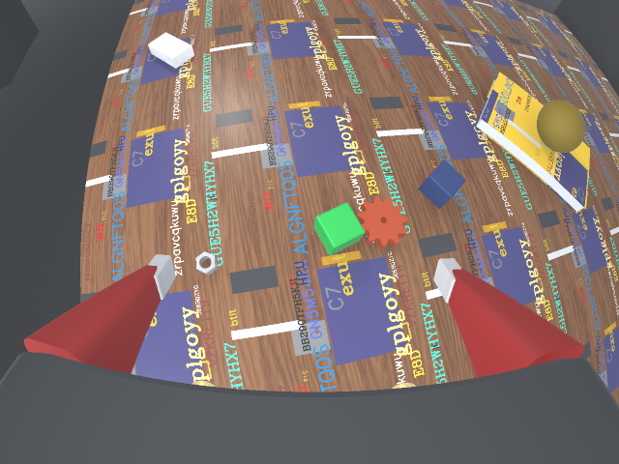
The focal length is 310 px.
### How far does the nut at (202, 259) sit from the gear at (387, 225)? Use a full sentence.
The 3D distance between the gear at (387, 225) and the nut at (202, 259) comes to 16.0 cm.

### Check whether the distance from the camera to the block at (338, 228) is below 50 cm. True or false?
true

### The book at (526, 145) or the nut at (202, 259), which one's closer? Use a full sentence.
When the nut at (202, 259) and the book at (526, 145) are compared by distance to the camera, the closer is the nut.

### Please compute the straight-line distance between the ball at (561, 126) and the book at (526, 145). Use a full sentence.
The ball at (561, 126) and the book at (526, 145) are 5.3 cm apart.

### Please tell me the depth of the point at (111, 46) as seen from the camera. Use a full sentence.
The estimated depth of the point at (111, 46) from the camera is 142.4 cm.

### How far does the point at (296, 121) lie from the point of view of this shot? Use a full sentence.
The point at (296, 121) has a depth from the camera of 30.3 cm.

### Calculate the distance from the point at (499, 185) to the point at (65, 113). Use a full sentence.
The vector from the point at (499, 185) to the point at (65, 113) has a length of 191.5 cm.

